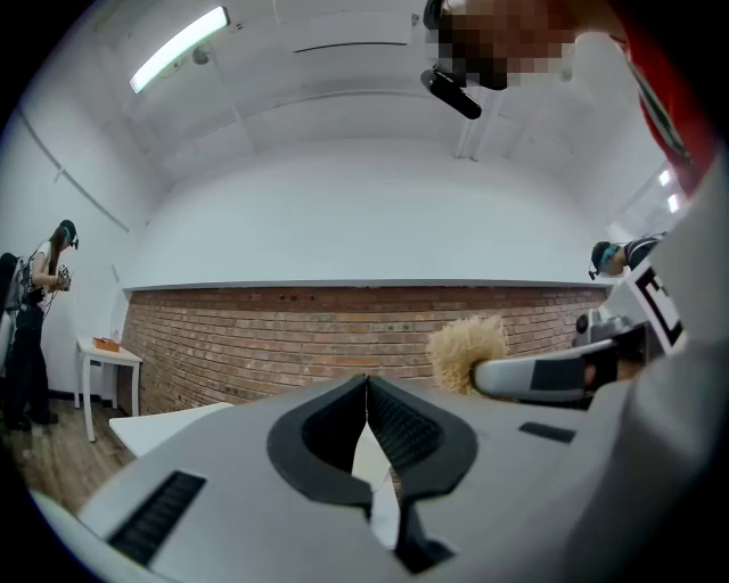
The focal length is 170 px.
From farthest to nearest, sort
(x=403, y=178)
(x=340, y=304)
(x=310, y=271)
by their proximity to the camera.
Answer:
(x=403, y=178), (x=340, y=304), (x=310, y=271)

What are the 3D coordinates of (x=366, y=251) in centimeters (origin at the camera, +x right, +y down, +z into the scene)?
(1.1, -22.3, 93.0)

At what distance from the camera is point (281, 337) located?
903 mm

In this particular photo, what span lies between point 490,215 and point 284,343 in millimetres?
1633

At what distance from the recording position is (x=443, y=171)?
122.8 cm

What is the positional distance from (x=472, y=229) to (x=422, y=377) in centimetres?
96.9

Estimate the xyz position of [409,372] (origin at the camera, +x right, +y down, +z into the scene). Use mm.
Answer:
(233, 421, 821)

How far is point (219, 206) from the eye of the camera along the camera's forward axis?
1.152m

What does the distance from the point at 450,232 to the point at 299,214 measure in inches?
38.78

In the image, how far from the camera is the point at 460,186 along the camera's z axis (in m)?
1.158

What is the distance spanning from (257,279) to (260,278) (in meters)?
0.015

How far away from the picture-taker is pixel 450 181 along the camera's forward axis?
117.5cm

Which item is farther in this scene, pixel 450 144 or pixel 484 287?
pixel 450 144

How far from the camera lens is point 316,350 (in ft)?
2.878

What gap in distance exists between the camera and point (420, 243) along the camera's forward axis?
94.5 cm

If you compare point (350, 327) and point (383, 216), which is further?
point (383, 216)

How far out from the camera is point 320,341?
89.4 cm

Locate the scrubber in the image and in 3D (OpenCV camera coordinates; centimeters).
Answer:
(466, 351), at (7.2, 4.2, 10.7)
